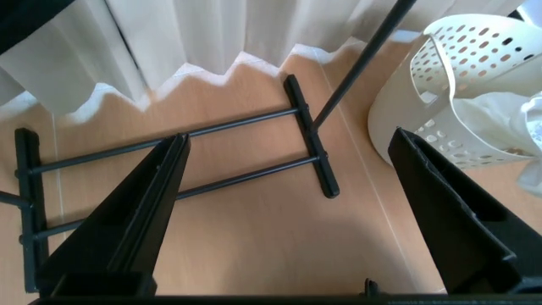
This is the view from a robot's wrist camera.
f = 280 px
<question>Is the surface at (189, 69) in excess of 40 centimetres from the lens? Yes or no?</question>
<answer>yes</answer>
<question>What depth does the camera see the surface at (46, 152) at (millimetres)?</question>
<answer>about 740 millimetres</answer>
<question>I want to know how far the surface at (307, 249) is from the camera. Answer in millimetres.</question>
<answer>about 746 millimetres</answer>
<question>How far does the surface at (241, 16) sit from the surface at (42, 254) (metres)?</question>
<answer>about 0.770 metres</answer>
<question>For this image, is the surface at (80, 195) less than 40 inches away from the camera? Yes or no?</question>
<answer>yes</answer>
